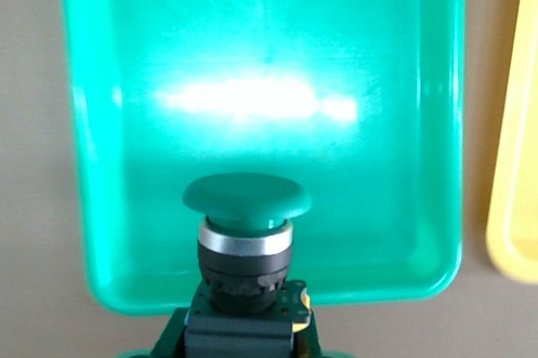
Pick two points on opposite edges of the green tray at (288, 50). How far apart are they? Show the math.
True size ≈ 25.0 cm
Edges: (75, 117), (460, 117)
Size in the image = 460 - 75 = 385 px
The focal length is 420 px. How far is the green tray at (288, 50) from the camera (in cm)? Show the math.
Depth = focal length × true size / size in the image = 420 × 25.0 / 385 = 27.3 cm
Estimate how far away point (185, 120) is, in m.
0.288
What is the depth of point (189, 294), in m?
0.286
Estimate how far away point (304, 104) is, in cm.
29.2
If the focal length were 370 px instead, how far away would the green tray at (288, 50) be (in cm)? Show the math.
Depth = focal length × true size / size in the image = 370 × 25.0 / 385 = 24.0 cm
